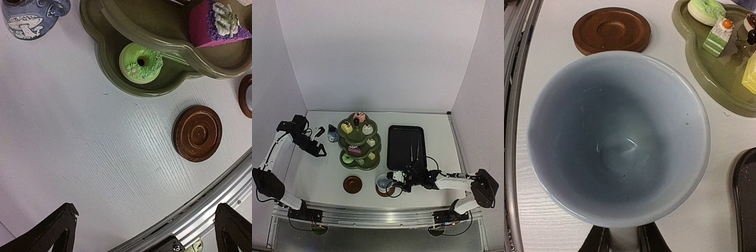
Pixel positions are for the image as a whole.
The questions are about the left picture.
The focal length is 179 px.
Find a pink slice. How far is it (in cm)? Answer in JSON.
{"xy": [214, 23], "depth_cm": 14.2}
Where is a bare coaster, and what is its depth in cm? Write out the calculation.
Position in the image: (197, 133)
Endpoints: (184, 158), (209, 108)
Span in pixels = √((209 - 184)² + (158 - 108)²) = 56 px
Real span ≈ 10.8 cm
Depth = focal length × real span / span in pixels = 179 × 10.8 / 56 = 34.5 cm
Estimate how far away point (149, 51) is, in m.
0.26
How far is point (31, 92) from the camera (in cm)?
24.2
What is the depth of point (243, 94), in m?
0.36
